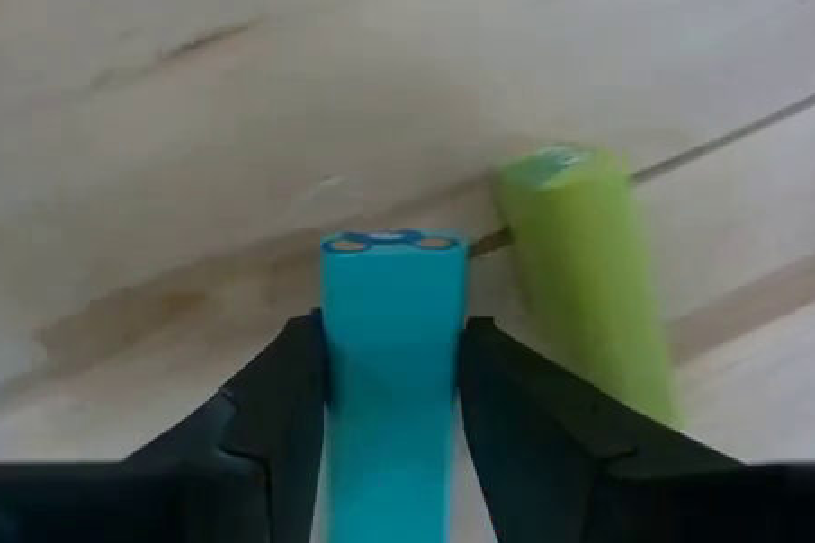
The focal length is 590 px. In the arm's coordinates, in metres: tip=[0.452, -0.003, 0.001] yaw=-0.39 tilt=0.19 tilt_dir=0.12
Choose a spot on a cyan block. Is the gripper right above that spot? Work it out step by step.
Cyan block: pixel (387, 317)
Spot straight below the gripper: (393, 342)
Gap right in the picture ~ -0.004 m
Gap up in the picture ~ 0.010 m
Picture right, in the arm's axes = (cos(yaw), sin(yaw)) = (cos(-0.39), sin(-0.39)) = (0.925, -0.380)
Picture up, in the arm's axes = (-sin(yaw), cos(yaw)) = (0.380, 0.925)
Move = gap right * picture right + gap up * picture up = -0.004 * (0.925, -0.380) + 0.010 * (0.380, 0.925) = (0.000, 0.011) m
Target = tip + move = (0.452, -0.003) + (0.000, 0.011) = (0.452, 0.008) m
Distance to move = sqrt(0.000**2 + 0.011**2) = 0.011 m
Lined up (within 0.02 m)? 0.011 < 0.02, so yes
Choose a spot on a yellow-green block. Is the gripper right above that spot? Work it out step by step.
Yellow-green block: pixel (587, 272)
Spot straight below the gripper: (393, 342)
Gap right in the picture ~ 0.029 m
Gap up in the picture ~ 0.017 m
Picture right, in the arm's axes = (cos(yaw), sin(yaw)) = (cos(-0.39), sin(-0.39)) = (0.925, -0.380)
Picture up, in the arm's axes = (-sin(yaw), cos(yaw)) = (0.380, 0.925)
Move = gap right * picture right + gap up * picture up = 0.029 * (0.925, -0.380) + 0.017 * (0.380, 0.925) = (0.033, 0.005) m
Target = tip + move = (0.452, -0.003) + (0.033, 0.005) = (0.485, 0.002) m
Distance to move = sqrt(0.033**2 + 0.005**2) = 0.033 m
Lined up (within 0.02 m)? 0.033 >= 0.02, so no
